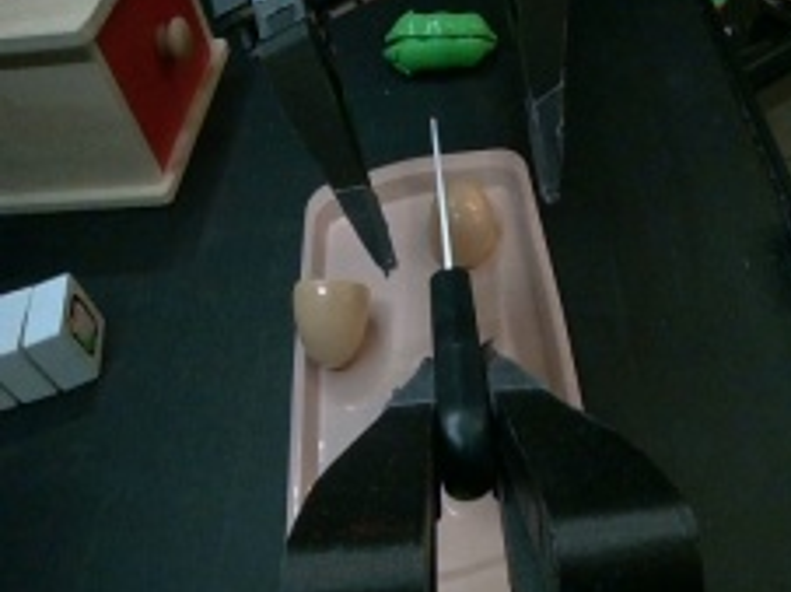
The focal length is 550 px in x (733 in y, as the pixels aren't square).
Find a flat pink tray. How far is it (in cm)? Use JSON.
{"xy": [369, 369], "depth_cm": 30.6}
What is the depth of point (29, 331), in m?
0.306
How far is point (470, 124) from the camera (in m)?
0.396
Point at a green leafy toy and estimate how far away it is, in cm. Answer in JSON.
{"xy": [439, 36], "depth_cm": 40.8}
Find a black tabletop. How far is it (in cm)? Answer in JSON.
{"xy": [666, 264], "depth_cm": 31.5}
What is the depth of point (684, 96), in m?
0.381
